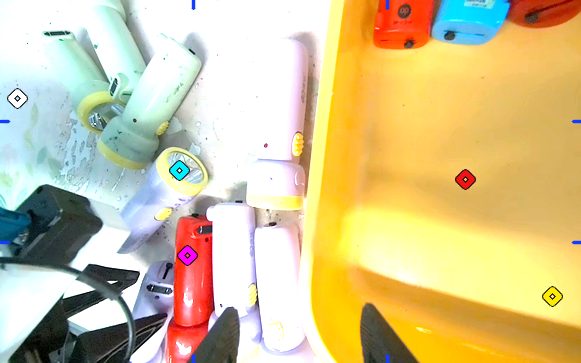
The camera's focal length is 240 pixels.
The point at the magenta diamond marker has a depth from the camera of 0.210 metres.
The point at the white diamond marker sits 0.346 metres from the camera.
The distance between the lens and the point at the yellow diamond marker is 0.153 metres.
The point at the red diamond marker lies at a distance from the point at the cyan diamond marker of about 0.228 metres.
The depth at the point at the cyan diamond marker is 0.213 metres.
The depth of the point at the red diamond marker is 0.167 metres.
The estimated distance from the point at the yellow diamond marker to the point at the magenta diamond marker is 0.268 metres.
